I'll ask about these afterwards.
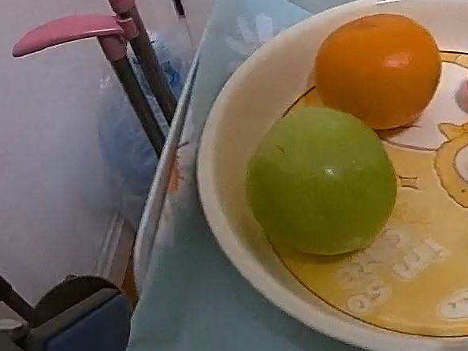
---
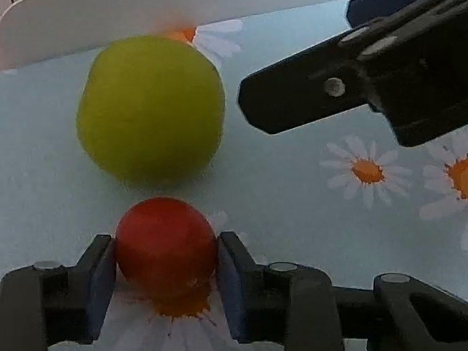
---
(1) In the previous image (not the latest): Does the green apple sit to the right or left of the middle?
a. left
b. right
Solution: b
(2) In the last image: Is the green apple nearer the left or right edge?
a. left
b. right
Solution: a
